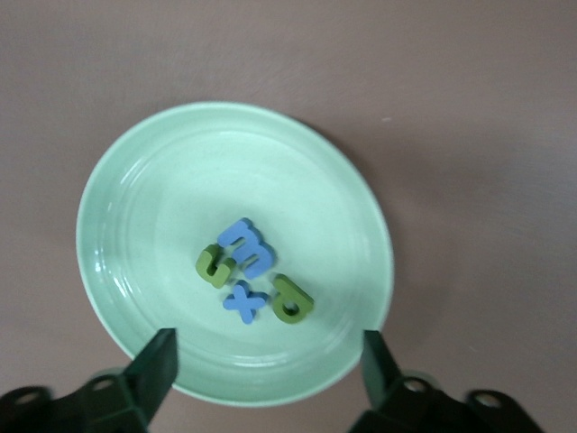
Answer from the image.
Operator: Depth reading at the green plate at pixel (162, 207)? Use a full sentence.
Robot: The camera is separated from the green plate at pixel (162, 207) by 0.233m.
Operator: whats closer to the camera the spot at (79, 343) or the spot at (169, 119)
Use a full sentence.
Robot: Measured from the camera, the closer of the spot at (79, 343) and the spot at (169, 119) is the spot at (169, 119).
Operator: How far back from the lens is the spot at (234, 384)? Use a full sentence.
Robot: The z-distance from the camera to the spot at (234, 384) is 0.245m.
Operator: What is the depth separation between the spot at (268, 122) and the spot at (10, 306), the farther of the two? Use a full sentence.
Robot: With the spot at (268, 122) set to zero depth, the spot at (10, 306) sits at 0.087m.
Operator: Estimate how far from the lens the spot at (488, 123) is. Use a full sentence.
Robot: The distance from the camera to the spot at (488, 123) is 0.194m.
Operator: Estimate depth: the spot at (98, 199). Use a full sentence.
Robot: Relative to the camera, the spot at (98, 199) sits at a depth of 0.219m.
